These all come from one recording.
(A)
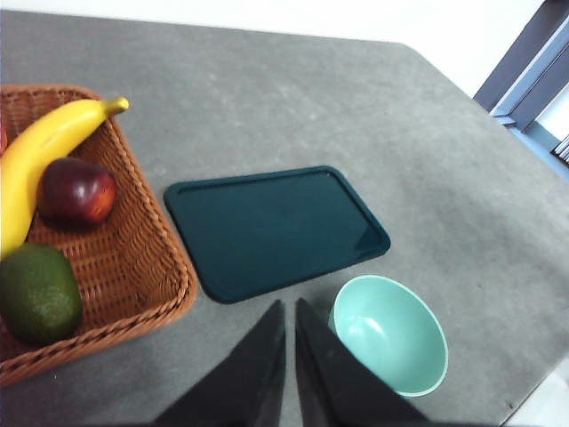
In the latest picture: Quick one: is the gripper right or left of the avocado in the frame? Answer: right
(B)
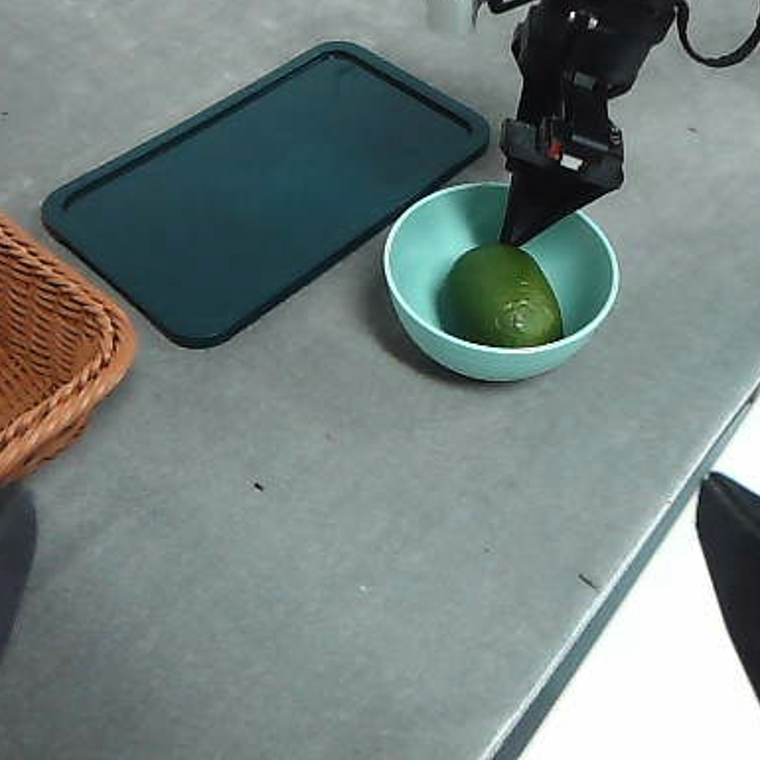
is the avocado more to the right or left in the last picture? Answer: right
